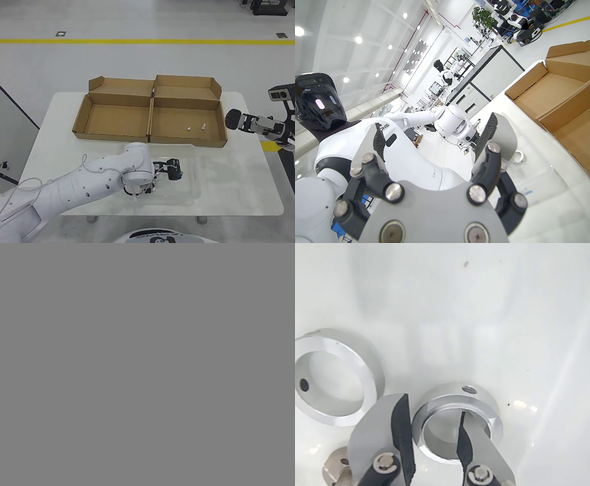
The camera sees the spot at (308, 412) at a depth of twelve centimetres.
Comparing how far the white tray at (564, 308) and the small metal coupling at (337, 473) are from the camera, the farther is the small metal coupling.
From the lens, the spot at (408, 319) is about eleven centimetres away.
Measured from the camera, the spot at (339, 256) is eleven centimetres away.
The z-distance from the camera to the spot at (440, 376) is twelve centimetres.
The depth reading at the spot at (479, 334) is eleven centimetres.
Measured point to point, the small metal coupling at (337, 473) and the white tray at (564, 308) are sixteen centimetres apart.
